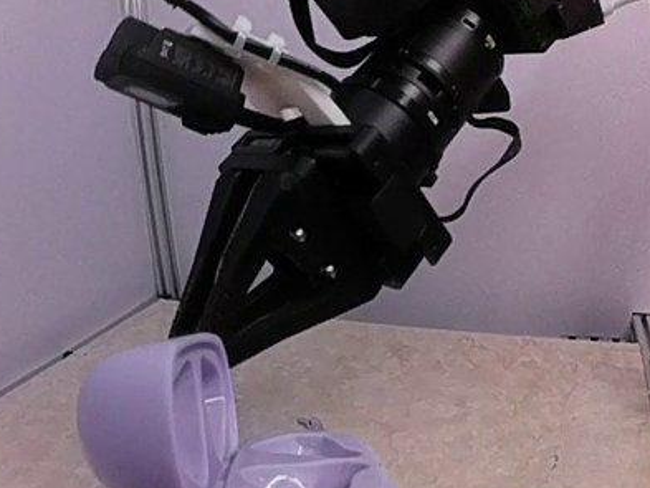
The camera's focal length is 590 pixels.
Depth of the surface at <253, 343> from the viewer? 23.1 centimeters.
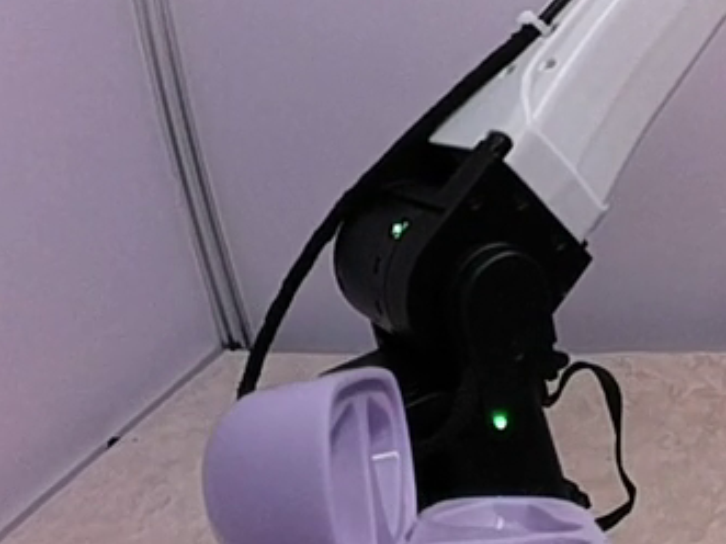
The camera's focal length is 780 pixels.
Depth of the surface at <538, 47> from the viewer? 26.2 centimeters.
